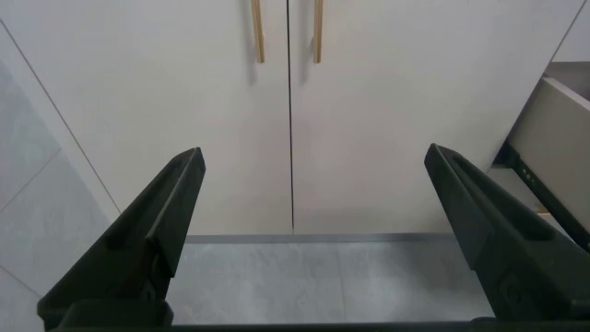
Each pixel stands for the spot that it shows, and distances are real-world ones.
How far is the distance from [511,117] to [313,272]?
55.5 centimetres

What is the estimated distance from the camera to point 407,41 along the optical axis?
439 millimetres

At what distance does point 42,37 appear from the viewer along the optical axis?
16.74 inches

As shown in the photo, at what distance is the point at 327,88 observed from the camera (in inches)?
19.15

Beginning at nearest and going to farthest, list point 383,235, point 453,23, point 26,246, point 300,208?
1. point 453,23
2. point 26,246
3. point 300,208
4. point 383,235

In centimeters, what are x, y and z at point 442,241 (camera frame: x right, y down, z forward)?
(42.2, 20.2, 85.1)

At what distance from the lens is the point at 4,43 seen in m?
0.43

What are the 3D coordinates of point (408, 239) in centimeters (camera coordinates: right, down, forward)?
(32.3, 19.6, 84.9)

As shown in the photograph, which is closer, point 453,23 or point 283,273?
point 453,23

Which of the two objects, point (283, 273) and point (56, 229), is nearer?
point (56, 229)

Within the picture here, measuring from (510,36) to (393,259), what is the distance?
0.58 m

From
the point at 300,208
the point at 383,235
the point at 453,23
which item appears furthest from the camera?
the point at 383,235

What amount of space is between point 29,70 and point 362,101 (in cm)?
53.0

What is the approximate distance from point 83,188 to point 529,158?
862mm

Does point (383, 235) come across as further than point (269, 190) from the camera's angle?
Yes

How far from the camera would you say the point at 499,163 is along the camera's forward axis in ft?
1.97

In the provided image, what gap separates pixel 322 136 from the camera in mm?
549

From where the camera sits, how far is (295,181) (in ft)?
2.05

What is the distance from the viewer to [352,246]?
0.84 metres

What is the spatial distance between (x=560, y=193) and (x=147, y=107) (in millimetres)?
683

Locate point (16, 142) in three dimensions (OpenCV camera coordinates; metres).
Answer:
(-0.447, -0.044, 0.473)

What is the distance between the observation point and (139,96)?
488 millimetres

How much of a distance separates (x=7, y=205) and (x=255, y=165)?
15.72 inches
